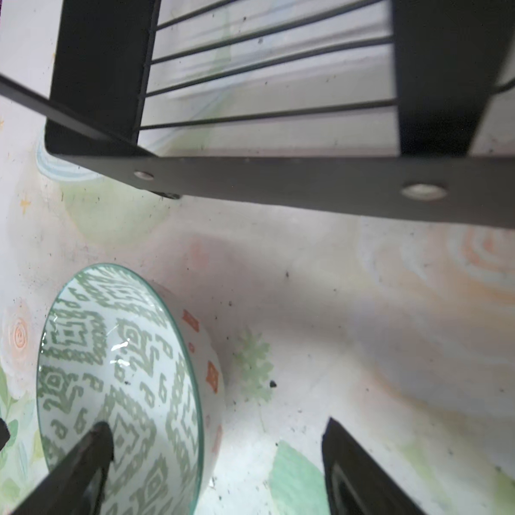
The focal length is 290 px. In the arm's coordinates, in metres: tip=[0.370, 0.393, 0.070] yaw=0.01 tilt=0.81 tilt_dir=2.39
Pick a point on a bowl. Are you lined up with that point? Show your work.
Bowl: at (127, 358)
Spot straight below the gripper: (281, 390)
Gap right in the picture ≈ -0.095 m
Gap up in the picture ≈ 0.005 m
Picture right, in the arm's axes = (cos(yaw), sin(yaw)) = (cos(0.01), sin(0.01)) = (1.000, 0.010)
Picture up, in the arm's axes = (-sin(yaw), cos(yaw)) = (-0.010, 1.000)
Move = gap right × picture right + gap up × picture up = -0.095 × (1.000, 0.010) + 0.005 × (-0.010, 1.000) = (-0.095, 0.004) m
Target = tip + move = (0.370, 0.393) + (-0.095, 0.004) = (0.275, 0.397) m
Length of the move = √((-0.095)² + 0.004²) = 0.095 m
Lined up (within 0.02 m)? 0.095 ≥ 0.02, so no
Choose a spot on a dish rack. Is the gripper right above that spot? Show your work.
Dish rack: at (113, 33)
Spot straight below the gripper: (281, 390)
Gap right in the picture ≈ -0.066 m
Gap up in the picture ≈ 0.168 m
Picture right, in the arm's axes = (cos(yaw), sin(yaw)) = (cos(0.01), sin(0.01)) = (1.000, 0.010)
Picture up, in the arm's axes = (-sin(yaw), cos(yaw)) = (-0.010, 1.000)
Move = gap right × picture right + gap up × picture up = -0.066 × (1.000, 0.010) + 0.168 × (-0.010, 1.000) = (-0.068, 0.167) m
Target = tip + move = (0.370, 0.393) + (-0.068, 0.167) = (0.302, 0.560) m
Length of the move = √((-0.068)² + 0.167²) = 0.180 m
Lined up (within 0.02 m)? 0.180 ≥ 0.02, so no
